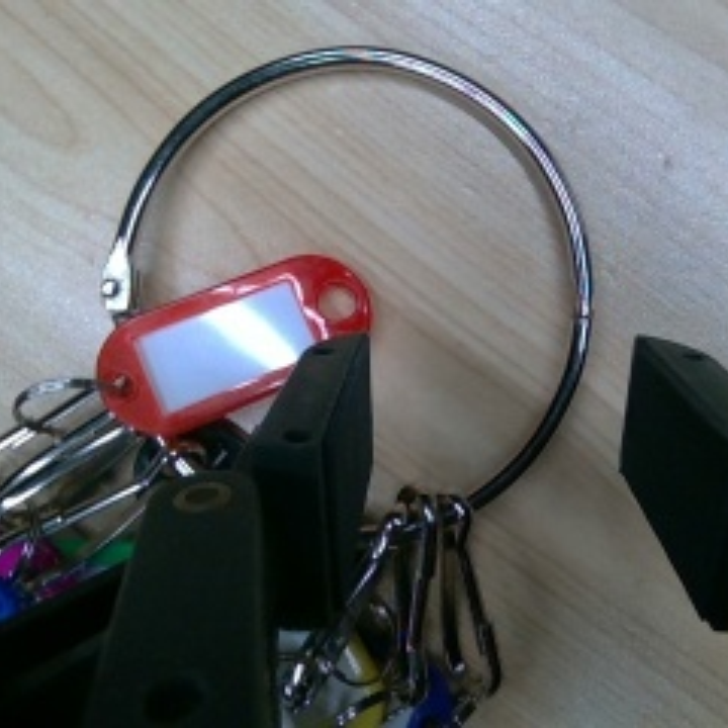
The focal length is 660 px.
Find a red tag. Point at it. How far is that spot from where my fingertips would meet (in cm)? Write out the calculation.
Where the fingertips would meet: at (496, 414), depth ~ 11.2 cm
Red tag: at (229, 341), depth ~ 11.2 cm
Ahead = object depth - fingertip depth = 11.2 - 11.2 = 0.0 cm
Right of the fingertips ~ -4.6 cm
Down from the fingertips ~ -1.2 cm
Straight-line distance = sqrt(ahead**2 + right**2 + down**2) = sqrt(0.0**2 + (-4.6)**2 + (-1.2)**2) = 4.8 cm
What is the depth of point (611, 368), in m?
0.123
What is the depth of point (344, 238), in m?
0.121
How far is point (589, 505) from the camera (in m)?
0.124
